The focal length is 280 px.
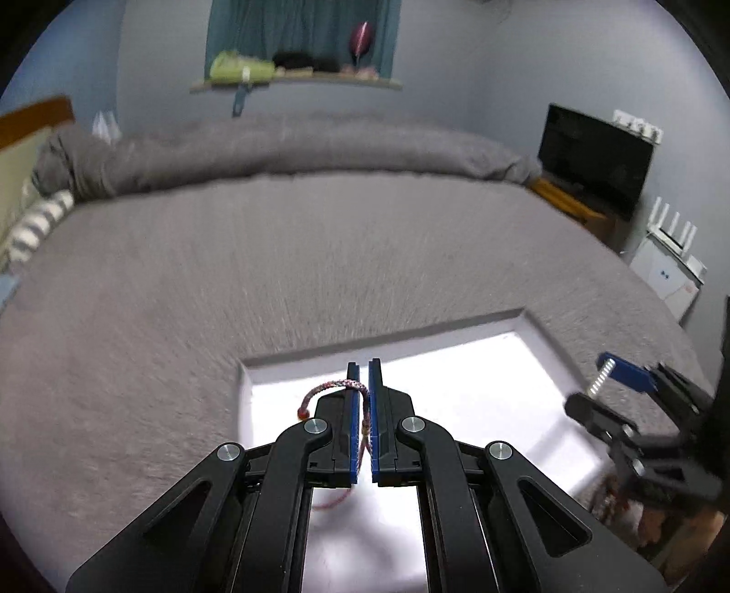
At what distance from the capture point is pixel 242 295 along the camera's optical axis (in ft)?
1.010

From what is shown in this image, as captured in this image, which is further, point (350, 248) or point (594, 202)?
point (594, 202)

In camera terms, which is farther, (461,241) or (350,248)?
(461,241)

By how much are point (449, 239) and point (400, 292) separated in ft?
0.583

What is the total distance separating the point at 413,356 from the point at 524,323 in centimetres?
13.8

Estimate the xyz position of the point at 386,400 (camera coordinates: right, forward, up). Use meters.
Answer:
(0.007, 0.093, -0.034)

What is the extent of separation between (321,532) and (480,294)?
1.043 feet

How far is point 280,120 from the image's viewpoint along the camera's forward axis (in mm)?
872

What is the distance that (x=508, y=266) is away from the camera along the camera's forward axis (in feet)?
1.340

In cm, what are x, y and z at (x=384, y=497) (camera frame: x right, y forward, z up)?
(1.3, 16.0, -13.5)

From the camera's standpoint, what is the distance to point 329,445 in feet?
0.243

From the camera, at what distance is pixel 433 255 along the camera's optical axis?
40.5cm

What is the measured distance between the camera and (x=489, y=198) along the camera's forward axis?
2.153 feet

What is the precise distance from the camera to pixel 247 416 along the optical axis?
0.185 metres

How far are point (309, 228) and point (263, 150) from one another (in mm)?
343

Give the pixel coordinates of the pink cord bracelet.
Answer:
(353, 384)

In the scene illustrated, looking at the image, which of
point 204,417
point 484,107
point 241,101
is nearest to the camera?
point 204,417

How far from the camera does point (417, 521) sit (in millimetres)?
146
